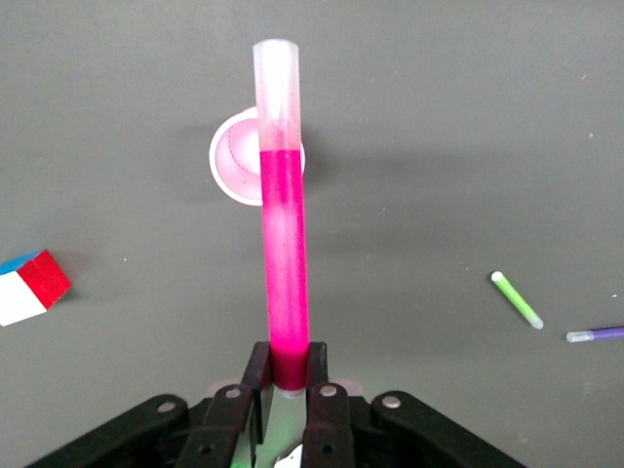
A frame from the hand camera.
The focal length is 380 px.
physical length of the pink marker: 12.6 centimeters
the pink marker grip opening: 1.5 centimeters
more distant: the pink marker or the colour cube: the colour cube
